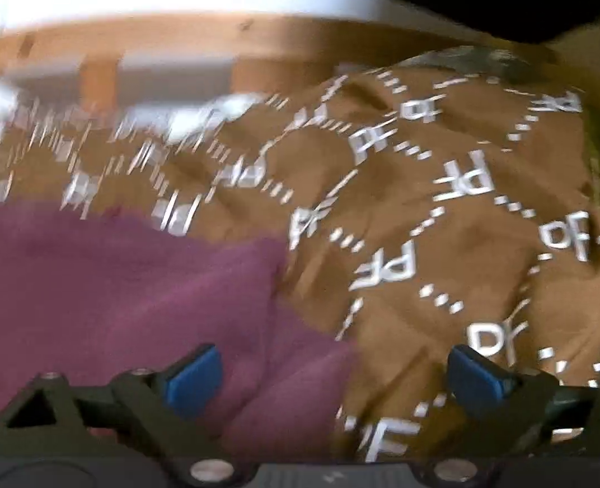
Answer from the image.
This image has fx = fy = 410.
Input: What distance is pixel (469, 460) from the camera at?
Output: 2.2 inches.
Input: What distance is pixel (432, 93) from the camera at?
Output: 11.0 inches.
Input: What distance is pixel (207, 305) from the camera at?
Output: 7.9 inches.
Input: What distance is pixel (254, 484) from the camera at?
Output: 2.1 inches.
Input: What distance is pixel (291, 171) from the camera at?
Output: 11.4 inches.
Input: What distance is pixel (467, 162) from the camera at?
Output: 8.9 inches.
